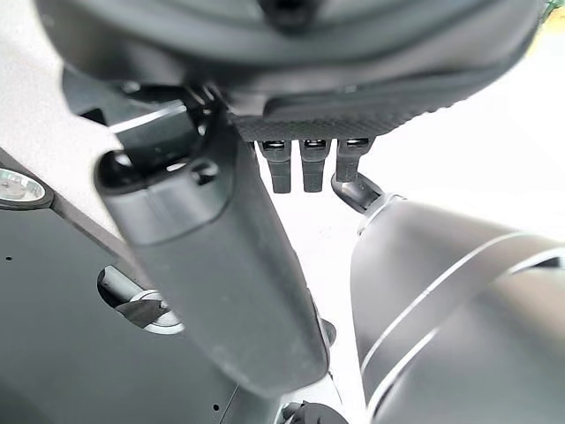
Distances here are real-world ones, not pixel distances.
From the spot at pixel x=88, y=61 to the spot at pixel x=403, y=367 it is 10.5 cm.
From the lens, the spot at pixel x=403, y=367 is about 7.9 cm away.
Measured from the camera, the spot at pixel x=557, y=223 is 50.0 cm away.
